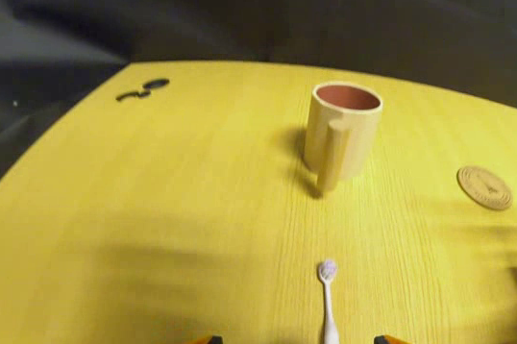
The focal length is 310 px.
<question>Measure the width of the cup from the image. Measure in cm. Digits only.</question>
<answer>7.1</answer>
<question>How far into the scene is the cup, counting from the camera? Measure in cm. Digits only.</question>
<answer>28.8</answer>
<question>What's the depth to the coaster? Measure in cm. Digits only.</question>
<answer>37.7</answer>
